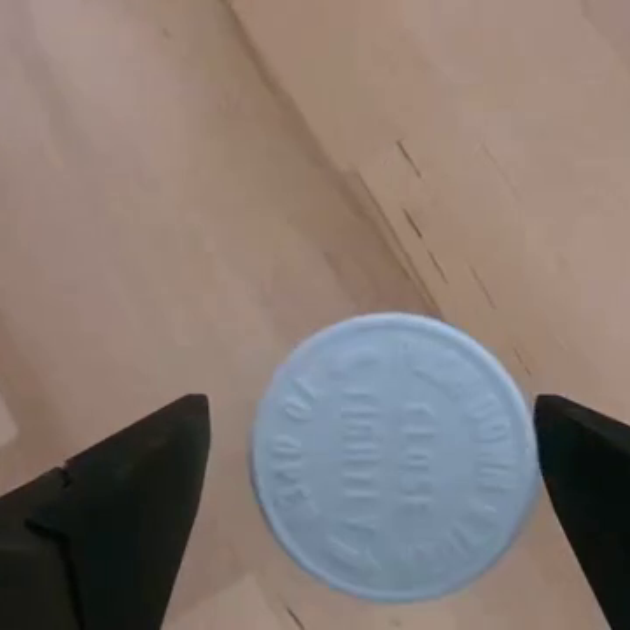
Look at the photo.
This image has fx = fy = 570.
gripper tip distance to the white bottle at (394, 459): 2.4 centimetres
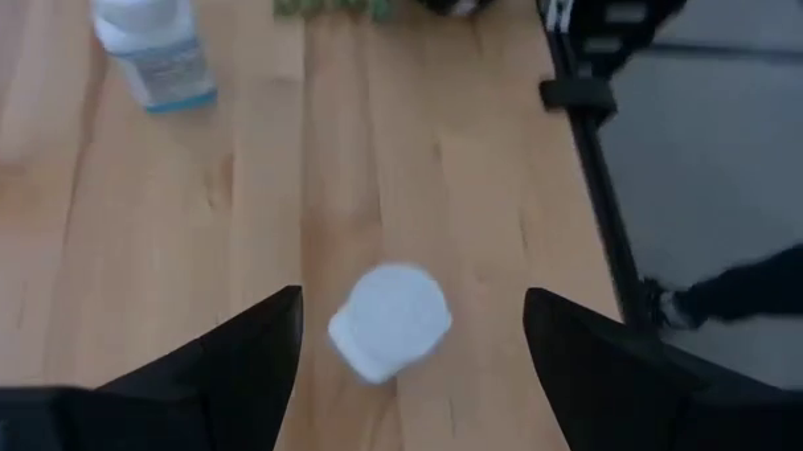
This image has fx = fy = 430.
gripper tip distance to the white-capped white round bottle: 5.8 centimetres
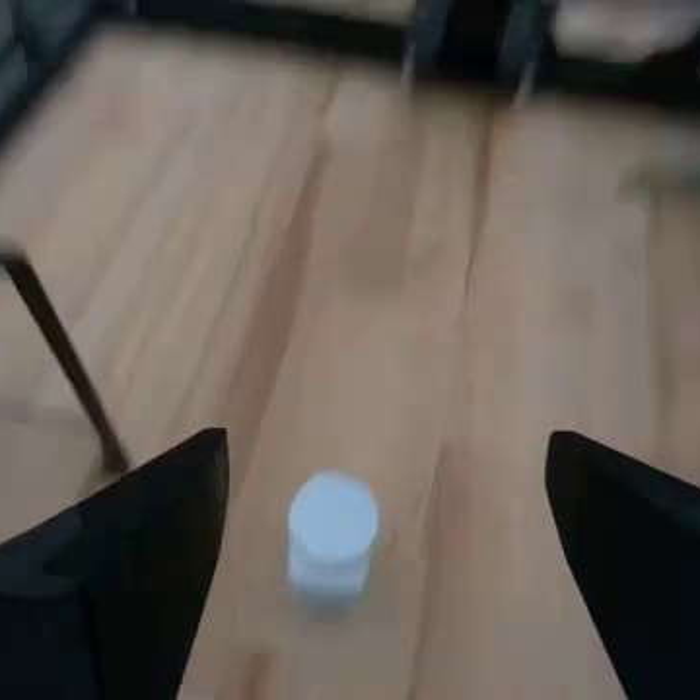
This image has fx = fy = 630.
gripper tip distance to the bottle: 17.4 centimetres
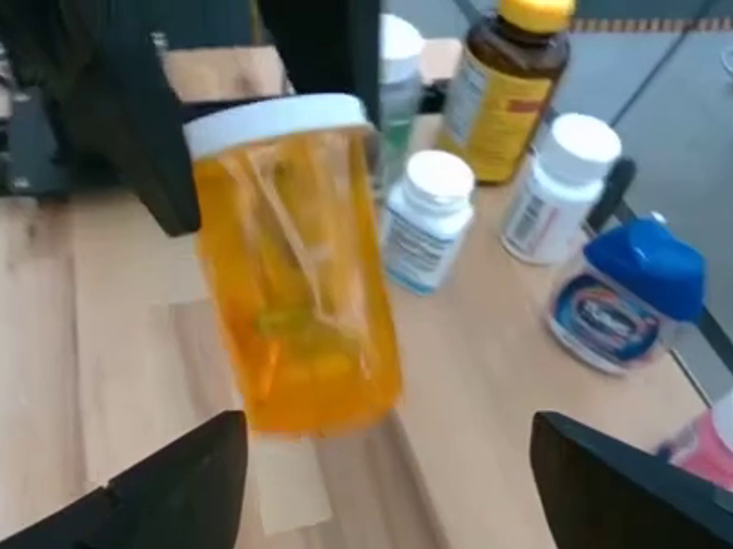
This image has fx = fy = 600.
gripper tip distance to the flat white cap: 6.4 centimetres
